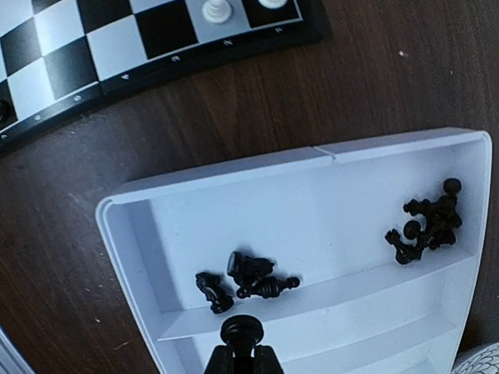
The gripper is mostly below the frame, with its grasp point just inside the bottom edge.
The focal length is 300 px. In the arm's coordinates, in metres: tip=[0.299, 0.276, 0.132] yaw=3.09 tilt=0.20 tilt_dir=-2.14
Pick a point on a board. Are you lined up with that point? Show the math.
Board: at (59, 53)
Going straight down, the gripper lands at: (243, 360)
Offset right in the image ≈ -0.101 m
Offset up in the image ≈ 0.129 m
Image right, in the arm's axes = (cos(yaw), sin(yaw)) = (cos(3.09), sin(3.09)) = (-0.999, 0.052)
Image up, in the arm's axes = (-sin(yaw), cos(yaw)) = (-0.052, -0.999)
Move = offset right · image right + offset up · image up = -0.101 · (-0.999, 0.052) + 0.129 · (-0.052, -0.999) = (0.094, -0.134) m
New position = tip + move = (0.299, 0.276) + (0.094, -0.134) = (0.393, 0.142) m
Distance to move = √(0.094² + (-0.134)²) = 0.164 m
Lined up (within 0.02 m)? 0.164 ≥ 0.02, so no
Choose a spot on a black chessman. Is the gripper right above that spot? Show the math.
Black chessman: at (221, 301)
Going straight down, the gripper lands at: (243, 360)
Offset right in the image ≈ -0.005 m
Offset up in the image ≈ -0.042 m (measured in the arm's xy plane; from this camera angle, the point appears above the landing spot)
Image right, in the arm's axes = (cos(yaw), sin(yaw)) = (cos(3.09), sin(3.09)) = (-0.999, 0.052)
Image up, in the arm's axes = (-sin(yaw), cos(yaw)) = (-0.052, -0.999)
Move = offset right · image right + offset up · image up = -0.005 · (-0.999, 0.052) + (-0.042) · (-0.052, -0.999) = (0.007, 0.042) m
New position = tip + move = (0.299, 0.276) + (0.007, 0.042) = (0.306, 0.318) m
Distance to move = √(0.007² + 0.042²) = 0.043 m
Lined up (within 0.02 m)? 0.043 ≥ 0.02, so no
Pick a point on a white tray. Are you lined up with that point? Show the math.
White tray: at (365, 337)
Going straight down, the gripper lands at: (243, 360)
Offset right in the image ≈ 0.126 m
Offset up in the image ≈ -0.111 m (measured in the arm's xy plane; from this camera angle, the point appears above the landing spot)
Image right, in the arm's axes = (cos(yaw), sin(yaw)) = (cos(3.09), sin(3.09)) = (-0.999, 0.052)
Image up, in the arm's axes = (-sin(yaw), cos(yaw)) = (-0.052, -0.999)
Move = offset right · image right + offset up · image up = 0.126 · (-0.999, 0.052) + (-0.111) · (-0.052, -0.999) = (-0.120, 0.117) m
New position = tip + move = (0.299, 0.276) + (-0.120, 0.117) = (0.179, 0.393) m
Distance to move = √((-0.120)² + 0.117²) = 0.168 m
Lined up (within 0.02 m)? 0.168 ≥ 0.02, so no
